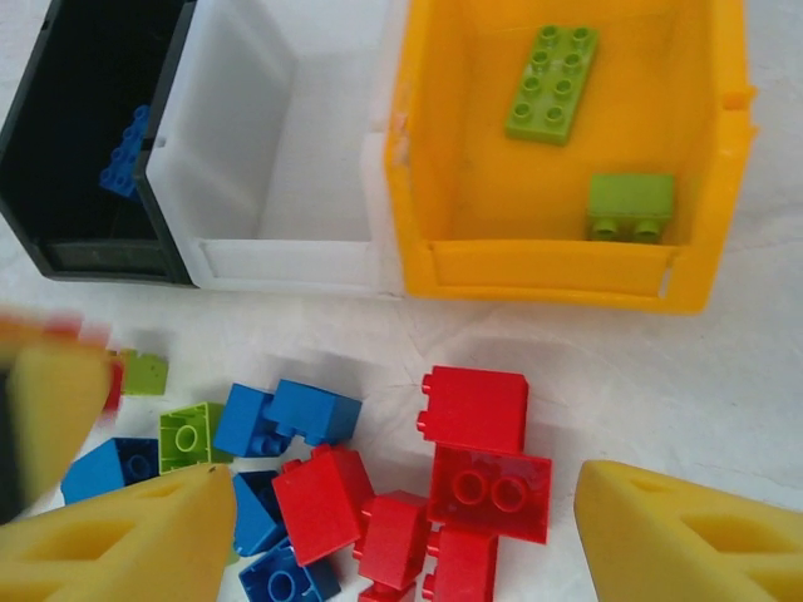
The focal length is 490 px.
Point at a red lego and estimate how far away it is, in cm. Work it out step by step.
Pixel: (324, 492)
Edges: (311, 454), (342, 547)
Size in the image = √((342 − 311)² + (547 − 454)²) = 98 px
True size ≈ 4.0 cm
Depth = focal length × true size ÷ size in the image = 490 × 4.0 ÷ 98 = 20.0 cm
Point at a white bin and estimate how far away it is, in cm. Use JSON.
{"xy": [260, 178], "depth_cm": 29.6}
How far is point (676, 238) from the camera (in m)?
0.192
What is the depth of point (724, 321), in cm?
20.7
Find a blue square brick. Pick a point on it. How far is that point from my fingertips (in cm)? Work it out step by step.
Where the fingertips would meet: pixel (403, 488), depth ≈ 9.3 cm
Blue square brick: pixel (305, 410), depth ≈ 22.4 cm
Forward = object depth − fingertip depth = 22.4 − 9.3 = 13.1 cm
Right of the fingertips ≈ -4.2 cm
Down from the fingertips ≈ 1.4 cm
Total distance = √(forward² + right² + down²) = √(13.1² + (-4.2)² + 1.4²) = 13.8 cm
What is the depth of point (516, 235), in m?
0.244
